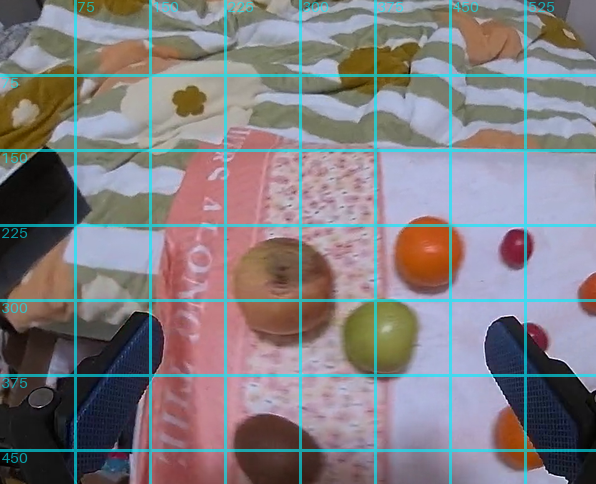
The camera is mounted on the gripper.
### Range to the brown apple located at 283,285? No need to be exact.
25 cm

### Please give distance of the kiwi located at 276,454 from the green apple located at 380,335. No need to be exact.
11 cm

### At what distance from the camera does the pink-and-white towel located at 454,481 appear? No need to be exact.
23 cm

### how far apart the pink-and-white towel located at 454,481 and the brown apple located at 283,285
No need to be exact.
20 cm

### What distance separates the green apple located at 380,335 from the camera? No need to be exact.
25 cm

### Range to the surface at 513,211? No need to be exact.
34 cm

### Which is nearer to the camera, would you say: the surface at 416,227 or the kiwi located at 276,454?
the kiwi located at 276,454

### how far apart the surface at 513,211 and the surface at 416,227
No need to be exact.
13 cm

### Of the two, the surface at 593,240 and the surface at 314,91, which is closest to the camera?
the surface at 593,240

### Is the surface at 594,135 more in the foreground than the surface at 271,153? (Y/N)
N

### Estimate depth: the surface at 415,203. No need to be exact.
35 cm

